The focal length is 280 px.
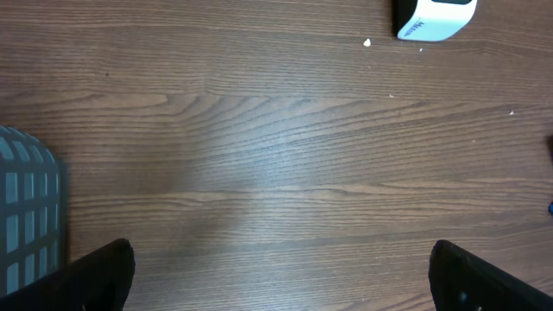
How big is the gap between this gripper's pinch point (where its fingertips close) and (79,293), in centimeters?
5.6

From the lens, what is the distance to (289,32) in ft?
1.260

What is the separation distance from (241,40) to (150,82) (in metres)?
0.128

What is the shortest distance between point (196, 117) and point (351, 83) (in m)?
0.219

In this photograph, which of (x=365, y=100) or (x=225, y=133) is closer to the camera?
(x=225, y=133)

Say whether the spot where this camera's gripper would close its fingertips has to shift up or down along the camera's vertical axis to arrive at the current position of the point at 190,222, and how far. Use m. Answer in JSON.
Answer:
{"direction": "down", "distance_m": 0.048}

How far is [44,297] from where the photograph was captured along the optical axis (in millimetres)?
62

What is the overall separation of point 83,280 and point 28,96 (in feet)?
1.171

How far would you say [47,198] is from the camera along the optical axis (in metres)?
0.259

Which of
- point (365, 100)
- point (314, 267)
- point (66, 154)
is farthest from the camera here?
point (365, 100)

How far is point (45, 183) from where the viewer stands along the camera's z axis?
0.257 metres

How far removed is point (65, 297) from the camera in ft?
0.220

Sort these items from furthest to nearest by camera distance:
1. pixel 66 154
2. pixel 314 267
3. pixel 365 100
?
pixel 365 100
pixel 314 267
pixel 66 154

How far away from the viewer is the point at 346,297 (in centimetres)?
38.5

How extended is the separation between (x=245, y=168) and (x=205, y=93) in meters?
0.109

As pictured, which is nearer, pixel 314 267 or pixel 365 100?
pixel 314 267

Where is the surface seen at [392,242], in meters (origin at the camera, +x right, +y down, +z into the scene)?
(0.164, 0.123, 0.401)

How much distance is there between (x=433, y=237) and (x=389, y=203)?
0.292 ft

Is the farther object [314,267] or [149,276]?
[314,267]

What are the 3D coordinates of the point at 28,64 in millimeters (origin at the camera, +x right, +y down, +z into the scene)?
(-289, -106, 321)

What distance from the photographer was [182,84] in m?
0.354

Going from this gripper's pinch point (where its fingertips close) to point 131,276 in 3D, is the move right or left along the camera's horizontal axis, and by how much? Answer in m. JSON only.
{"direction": "left", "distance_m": 0.050}

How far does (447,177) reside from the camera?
42.3 centimetres

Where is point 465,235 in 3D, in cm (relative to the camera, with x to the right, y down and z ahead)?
(28.6, 12.1, 42.5)

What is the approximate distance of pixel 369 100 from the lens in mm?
403

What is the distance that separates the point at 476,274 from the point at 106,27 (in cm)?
41.8

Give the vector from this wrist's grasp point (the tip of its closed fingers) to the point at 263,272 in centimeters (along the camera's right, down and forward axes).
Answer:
(-1.7, 11.7, 26.9)
